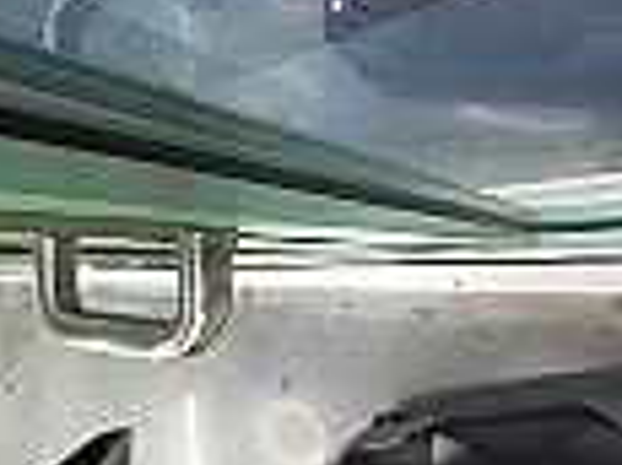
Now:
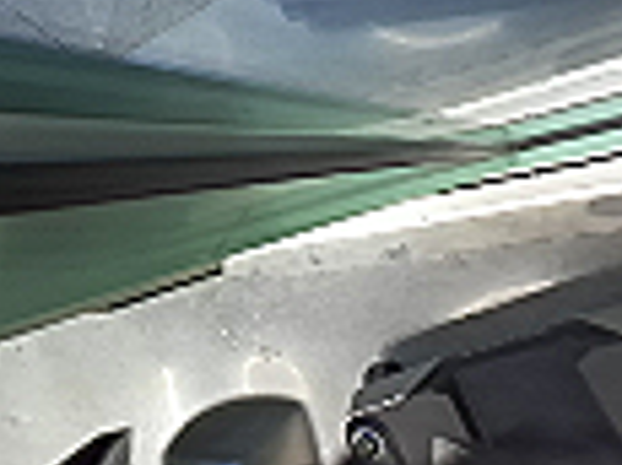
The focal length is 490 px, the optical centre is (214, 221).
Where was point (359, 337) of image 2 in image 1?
[375, 386]
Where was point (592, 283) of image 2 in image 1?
[608, 377]
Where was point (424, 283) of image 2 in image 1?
[446, 346]
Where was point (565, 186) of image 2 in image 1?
[594, 280]
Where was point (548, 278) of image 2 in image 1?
[569, 363]
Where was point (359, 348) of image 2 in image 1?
[373, 396]
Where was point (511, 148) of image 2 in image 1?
[535, 229]
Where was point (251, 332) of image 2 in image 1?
[274, 361]
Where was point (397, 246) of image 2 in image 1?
[425, 306]
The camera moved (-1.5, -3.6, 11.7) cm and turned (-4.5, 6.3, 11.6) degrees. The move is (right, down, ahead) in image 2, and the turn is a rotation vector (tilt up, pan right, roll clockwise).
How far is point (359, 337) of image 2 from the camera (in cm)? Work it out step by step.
In image 1: (375, 386)
Lens distortion: small
Without the rotation = (375, 386) rotated by (4.5, -6.3, -11.6) degrees = (339, 312)
Shift in y = 312 − 337 = -25 px
Pixels from centre = 312 − 221 = 91 px
Depth = (focal length × move down − pixels from centre × move ahead) ÷ shift = (490 × (-3.6) − 91 × 11.7) ÷ (-25) = (-1764 − 1064.7) ÷ (-25) = -2828.7 ÷ (-25) = 113.1 cm
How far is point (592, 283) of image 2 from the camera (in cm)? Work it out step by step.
In image 1: (608, 377)
Lens distortion: small
Without the rotation = (608, 377) rotated by (4.5, -6.3, -11.6) degrees = (538, 256)
Shift in x = 538 − 592 = -54 px
Pixels from centre = 538 − 214 = 324 px
Depth = (focal length × move right − pixels from centre × move ahead) ÷ shift = (490 × (-1.5) − 324 × 11.7) ÷ (-54) = (-735 − 3790.8) ÷ (-54) = -4525.8 ÷ (-54) = 83.8 cm
